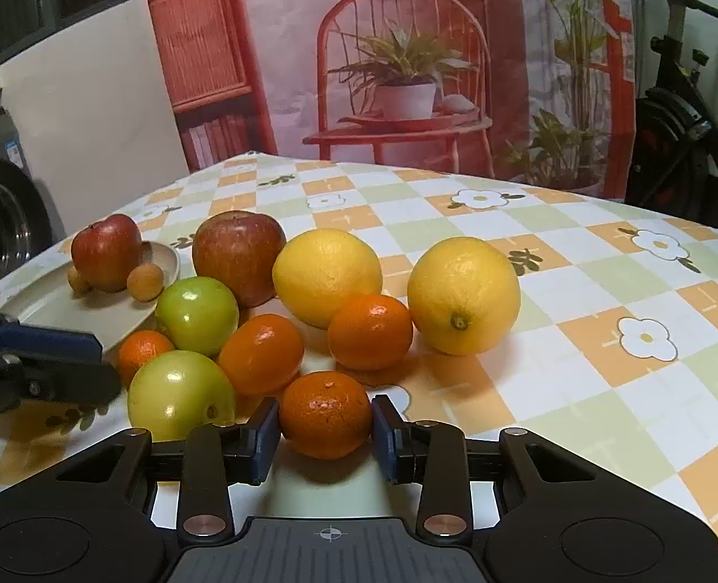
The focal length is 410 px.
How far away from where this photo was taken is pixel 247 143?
86.2cm

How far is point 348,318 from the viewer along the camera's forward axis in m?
0.193

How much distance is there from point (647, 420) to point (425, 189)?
0.327 metres

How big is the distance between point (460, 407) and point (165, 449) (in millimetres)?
130

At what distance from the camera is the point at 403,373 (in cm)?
19.8

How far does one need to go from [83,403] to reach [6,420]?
0.133m

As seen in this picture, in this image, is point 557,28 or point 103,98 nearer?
point 557,28

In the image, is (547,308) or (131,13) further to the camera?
(131,13)

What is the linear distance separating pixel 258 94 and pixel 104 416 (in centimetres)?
80.7

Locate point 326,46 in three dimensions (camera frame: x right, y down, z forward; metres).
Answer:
(-0.060, -0.540, 0.782)

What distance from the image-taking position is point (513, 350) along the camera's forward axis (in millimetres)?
203

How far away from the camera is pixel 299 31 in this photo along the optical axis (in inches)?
29.62

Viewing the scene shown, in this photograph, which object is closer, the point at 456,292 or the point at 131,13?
the point at 456,292

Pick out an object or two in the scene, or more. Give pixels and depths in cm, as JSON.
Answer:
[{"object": "checked tablecloth", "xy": [619, 278], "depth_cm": 24.6}]

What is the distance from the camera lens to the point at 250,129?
84.6 centimetres

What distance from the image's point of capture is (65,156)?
1.018m

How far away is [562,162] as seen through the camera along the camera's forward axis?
100.5cm

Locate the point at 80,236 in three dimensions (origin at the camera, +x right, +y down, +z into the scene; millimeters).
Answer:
(-218, -46, 267)
